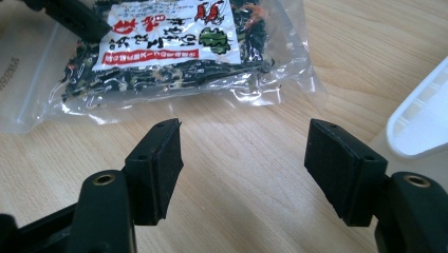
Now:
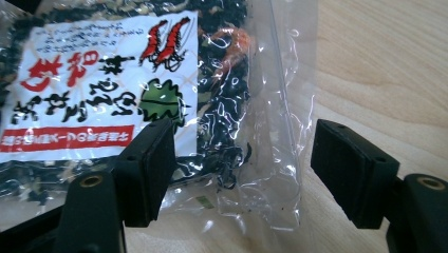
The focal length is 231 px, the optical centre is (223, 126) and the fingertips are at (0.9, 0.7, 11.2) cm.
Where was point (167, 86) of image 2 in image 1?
[216, 31]
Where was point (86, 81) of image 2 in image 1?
[160, 28]
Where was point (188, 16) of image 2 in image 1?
out of view
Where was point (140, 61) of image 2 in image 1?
[195, 19]
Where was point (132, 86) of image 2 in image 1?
[192, 31]
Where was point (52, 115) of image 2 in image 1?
[139, 44]
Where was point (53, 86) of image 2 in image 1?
[136, 31]
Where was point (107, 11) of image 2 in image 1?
out of view
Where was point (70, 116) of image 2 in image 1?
[151, 45]
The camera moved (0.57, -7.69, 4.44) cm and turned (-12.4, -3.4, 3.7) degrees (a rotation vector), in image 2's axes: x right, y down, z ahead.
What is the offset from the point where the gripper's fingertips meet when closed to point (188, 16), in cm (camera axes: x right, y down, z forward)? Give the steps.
Same point in image 1: out of view, so can't triangulate
Depth ≈ 14.7 cm
Right of the camera = (x - centre x) · depth / focal length = (188 - 223) · 14.7 / 231 = -2.2 cm
Down from the camera = (y - centre y) · depth / focal length = (16 - 126) · 14.7 / 231 = -7.0 cm
From the fingertips = (right, down, depth) - fingertips = (-2.2, -7.0, 14.7) - (0.9, 0.7, 11.2) = (-3.1, -7.7, 3.5) cm
Is that point where the fingertips would close? no
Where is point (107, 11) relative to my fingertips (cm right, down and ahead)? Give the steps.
Same point in image 1: out of view, so can't triangulate
Depth ≈ 15.6 cm
Right of the camera ≈ -8.0 cm
Down from the camera ≈ -7.9 cm
From the fingertips = (right, down, depth) - fingertips = (-8.0, -7.9, 15.6) - (0.9, 0.7, 11.2) = (-8.9, -8.6, 4.4) cm
Is that point where the fingertips would close? no
